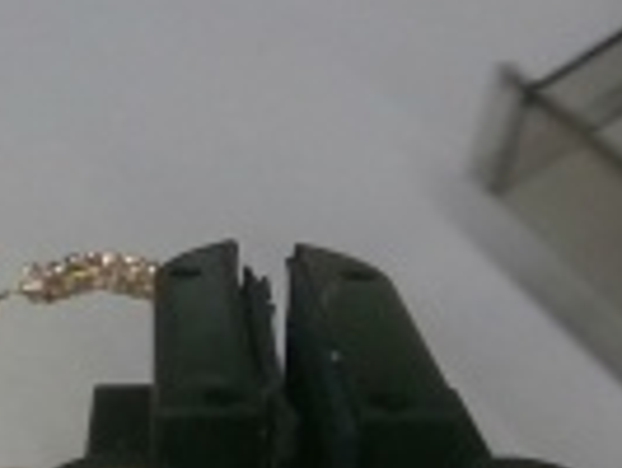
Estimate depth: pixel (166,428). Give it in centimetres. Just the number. 7.6
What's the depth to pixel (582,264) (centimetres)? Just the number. 18.8
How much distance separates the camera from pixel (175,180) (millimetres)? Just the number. 235
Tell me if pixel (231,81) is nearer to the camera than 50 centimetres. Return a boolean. True
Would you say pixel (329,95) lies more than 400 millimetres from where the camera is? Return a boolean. False
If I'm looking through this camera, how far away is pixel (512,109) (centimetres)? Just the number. 18.0
